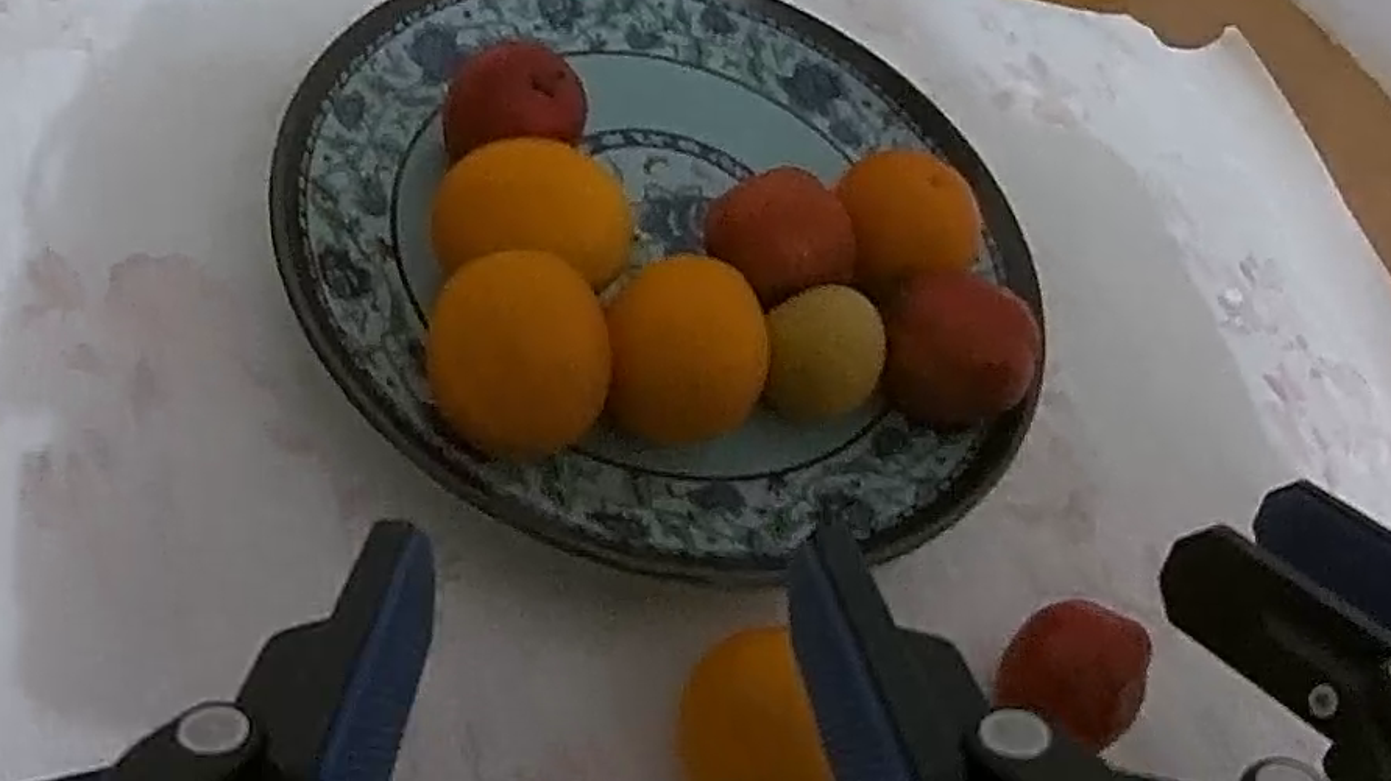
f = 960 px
With respect to the picture, does the blue-patterned plate @ [708, 84] head down or up to reach the orange @ [518, 339]?
Down.

From this view, does the orange @ [518, 339] appear wider than 0.02 meters?
Yep.

What is the depth of the blue-patterned plate @ [708, 84] relative to the orange @ [518, 339], as seen from the camera: farther or closer?
Farther.

